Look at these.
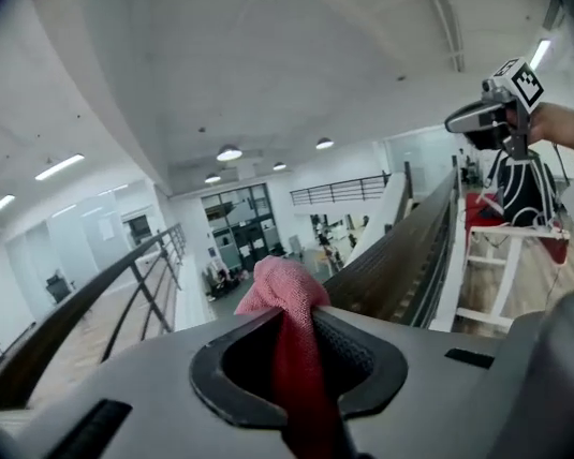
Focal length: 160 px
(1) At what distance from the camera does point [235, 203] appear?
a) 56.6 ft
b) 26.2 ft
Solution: b
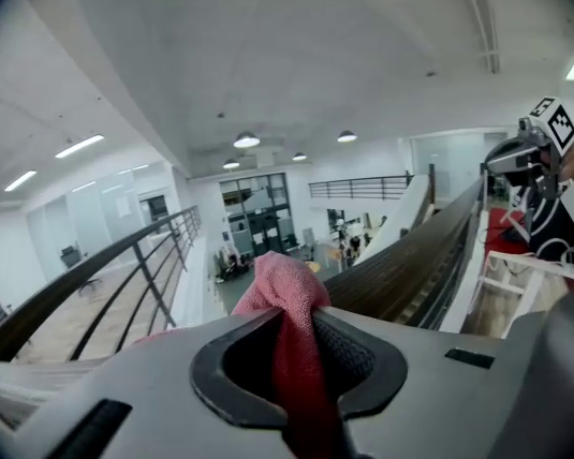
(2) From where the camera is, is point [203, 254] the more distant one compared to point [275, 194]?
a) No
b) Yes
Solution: a
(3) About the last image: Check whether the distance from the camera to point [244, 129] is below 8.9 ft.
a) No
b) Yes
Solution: a
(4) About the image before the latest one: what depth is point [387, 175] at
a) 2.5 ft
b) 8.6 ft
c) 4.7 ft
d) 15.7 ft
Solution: d
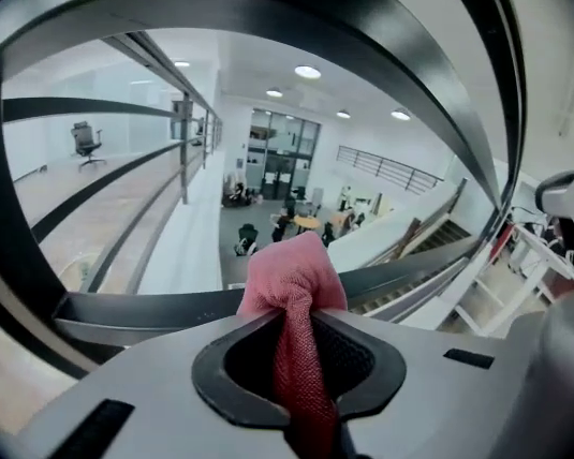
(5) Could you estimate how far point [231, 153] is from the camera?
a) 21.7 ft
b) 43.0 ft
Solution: a
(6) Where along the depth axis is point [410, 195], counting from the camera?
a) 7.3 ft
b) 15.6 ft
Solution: b
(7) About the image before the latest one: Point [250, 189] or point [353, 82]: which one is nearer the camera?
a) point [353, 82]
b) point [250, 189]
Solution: a
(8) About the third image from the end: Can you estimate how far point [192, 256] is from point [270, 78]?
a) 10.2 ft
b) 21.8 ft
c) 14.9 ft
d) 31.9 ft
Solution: c
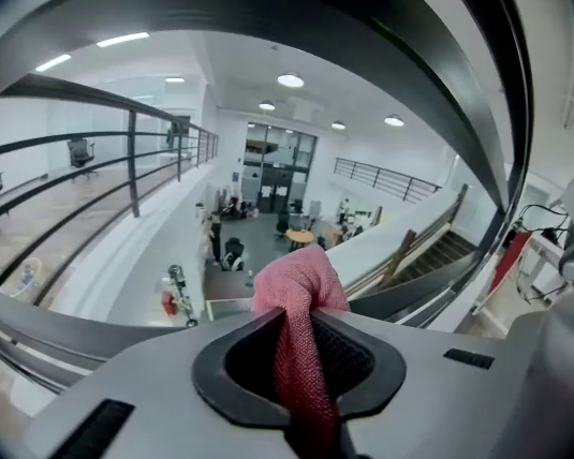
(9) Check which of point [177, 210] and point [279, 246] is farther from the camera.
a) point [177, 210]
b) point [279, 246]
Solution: b
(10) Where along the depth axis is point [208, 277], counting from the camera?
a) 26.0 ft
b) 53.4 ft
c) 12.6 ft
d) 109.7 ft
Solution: c
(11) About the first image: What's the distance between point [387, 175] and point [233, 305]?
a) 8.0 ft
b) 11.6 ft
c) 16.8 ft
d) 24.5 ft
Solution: d
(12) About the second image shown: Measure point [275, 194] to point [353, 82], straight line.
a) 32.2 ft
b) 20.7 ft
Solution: b
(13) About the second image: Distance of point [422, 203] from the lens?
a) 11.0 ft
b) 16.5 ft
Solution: a
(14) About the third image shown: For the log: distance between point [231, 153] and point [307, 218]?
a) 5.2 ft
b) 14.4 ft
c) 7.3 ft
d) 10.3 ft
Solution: b
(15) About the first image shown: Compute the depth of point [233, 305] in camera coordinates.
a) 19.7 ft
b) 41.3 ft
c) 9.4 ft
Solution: a
